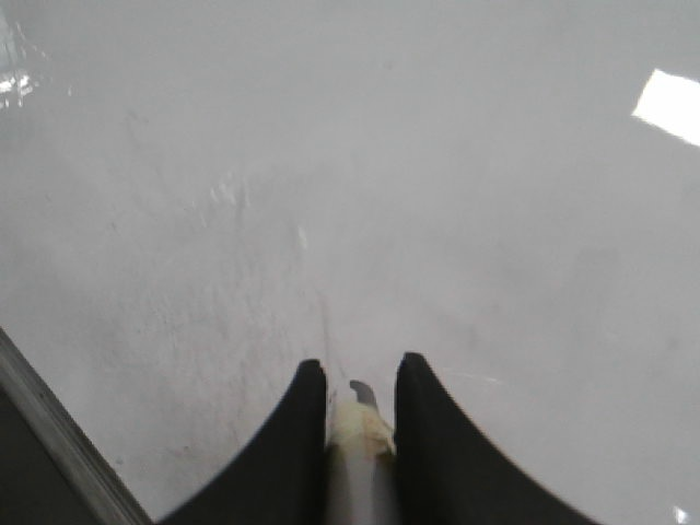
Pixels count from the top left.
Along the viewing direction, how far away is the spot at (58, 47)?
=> Along the camera's viewing axis, the spot at (58, 47) is 0.353 m out.
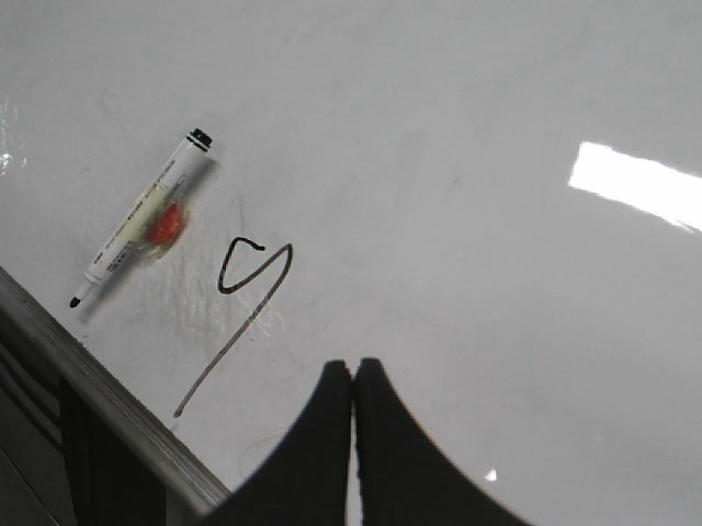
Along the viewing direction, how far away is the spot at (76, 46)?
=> Along the camera's viewing axis, the spot at (76, 46) is 0.454 m out.
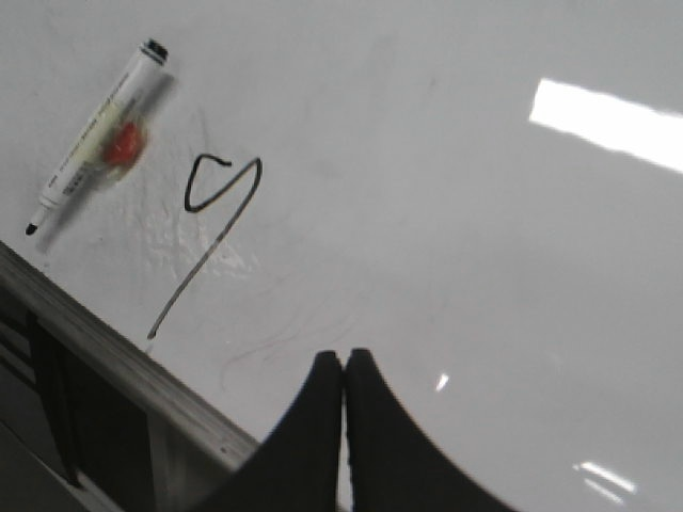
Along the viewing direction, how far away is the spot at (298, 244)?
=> Along the camera's viewing axis, the spot at (298, 244) is 0.278 m out.
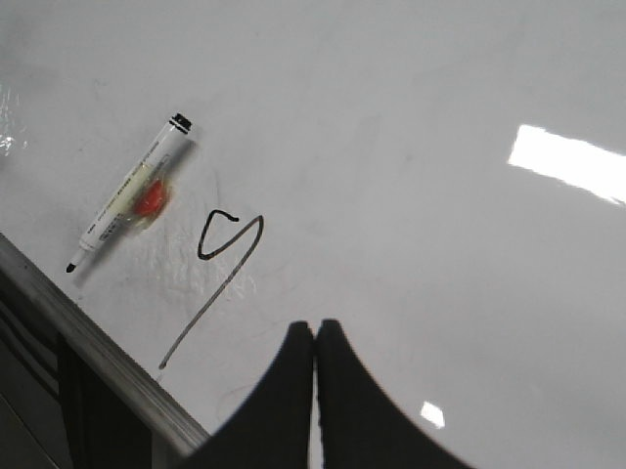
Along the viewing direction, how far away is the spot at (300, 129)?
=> Along the camera's viewing axis, the spot at (300, 129) is 0.336 m out.
